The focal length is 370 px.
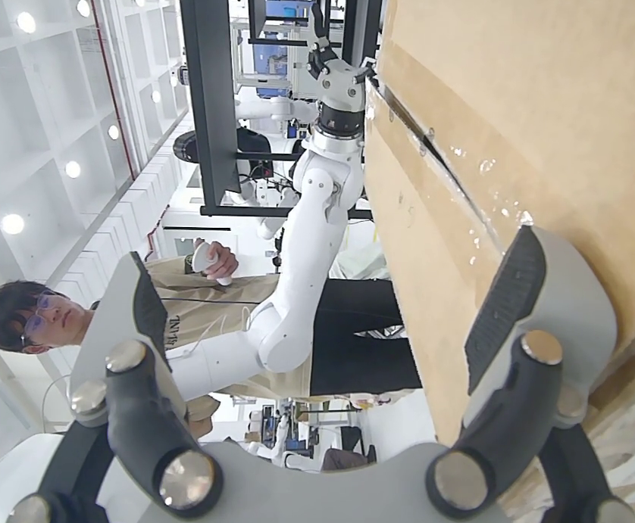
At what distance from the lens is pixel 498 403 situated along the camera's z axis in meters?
0.069

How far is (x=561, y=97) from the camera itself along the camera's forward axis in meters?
0.096

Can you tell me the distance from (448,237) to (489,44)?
0.088 m

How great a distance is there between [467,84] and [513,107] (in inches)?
1.50

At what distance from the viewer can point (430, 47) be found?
7.32 inches

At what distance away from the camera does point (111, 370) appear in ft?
0.263

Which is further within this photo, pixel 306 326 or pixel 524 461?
pixel 306 326

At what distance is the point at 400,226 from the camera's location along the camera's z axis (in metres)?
0.255

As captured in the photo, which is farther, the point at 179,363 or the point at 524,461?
the point at 179,363

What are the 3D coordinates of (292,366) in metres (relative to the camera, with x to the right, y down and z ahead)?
(-0.045, 0.190, 0.675)

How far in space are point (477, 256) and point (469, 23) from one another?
0.104m

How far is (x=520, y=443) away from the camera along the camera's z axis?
2.56 inches

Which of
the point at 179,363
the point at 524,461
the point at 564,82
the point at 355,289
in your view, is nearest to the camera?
the point at 524,461

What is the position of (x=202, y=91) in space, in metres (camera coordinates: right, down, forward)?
(-0.220, -0.312, 0.670)

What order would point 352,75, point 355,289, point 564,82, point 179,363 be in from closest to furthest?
point 564,82
point 352,75
point 179,363
point 355,289

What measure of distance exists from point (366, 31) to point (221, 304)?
726 mm

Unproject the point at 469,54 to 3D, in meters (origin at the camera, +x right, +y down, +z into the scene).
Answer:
(0.066, -0.089, 0.145)

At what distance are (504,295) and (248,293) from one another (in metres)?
0.938

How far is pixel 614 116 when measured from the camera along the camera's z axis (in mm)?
79

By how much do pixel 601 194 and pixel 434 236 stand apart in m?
0.110

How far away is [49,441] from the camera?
0.479 metres

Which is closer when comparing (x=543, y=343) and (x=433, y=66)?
(x=543, y=343)

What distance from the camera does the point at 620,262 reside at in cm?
7.9
